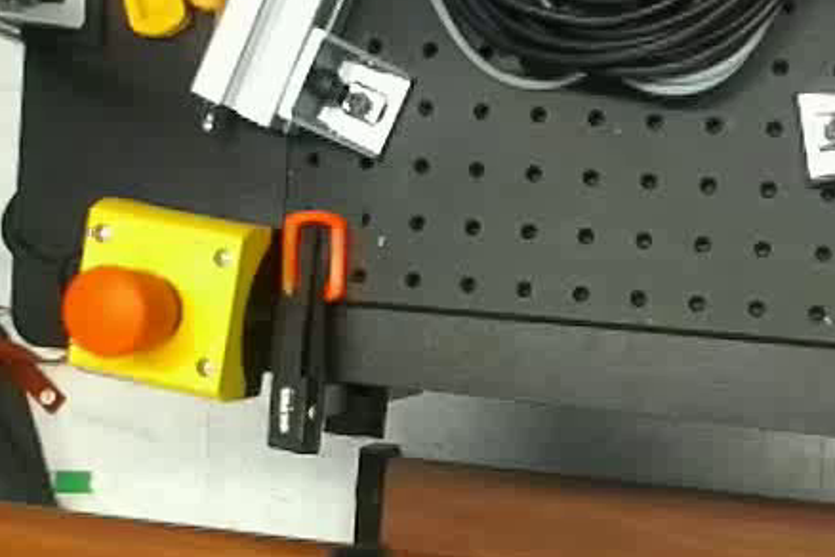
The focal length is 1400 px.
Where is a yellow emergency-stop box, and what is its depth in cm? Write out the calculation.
Position in the image: (170, 264)
Endpoints: (74, 279), (246, 315)
Span in pixels = sqrt((246 - 74)**2 + (315 - 279)**2) = 176 px
Real span ~ 7.4 cm
Distance from the camera = focal length * real span / span in pixels = 1400 * 7.4 / 176 = 58.9 cm
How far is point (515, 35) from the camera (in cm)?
60.4
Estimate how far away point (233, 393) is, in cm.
62.2
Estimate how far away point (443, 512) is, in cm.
127.7
